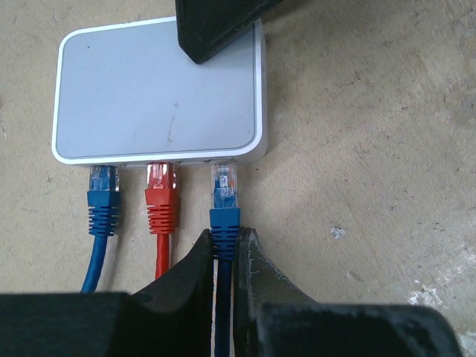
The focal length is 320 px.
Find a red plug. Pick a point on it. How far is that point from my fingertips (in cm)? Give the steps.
Where the fingertips would meet: at (231, 233), depth ≈ 14.8 cm
Red plug: at (161, 193), depth ≈ 14.8 cm
Forward = object depth − fingertip depth = 14.8 − 14.8 = 0.0 cm
Right of the fingertips ≈ -3.2 cm
Down from the fingertips ≈ -1.9 cm
Total distance = √(forward² + right² + down²) = √(0.0² + (-3.2)² + (-1.9)²) = 3.7 cm
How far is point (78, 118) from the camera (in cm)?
15.2
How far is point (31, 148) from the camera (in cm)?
18.2
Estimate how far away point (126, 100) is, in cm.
14.8
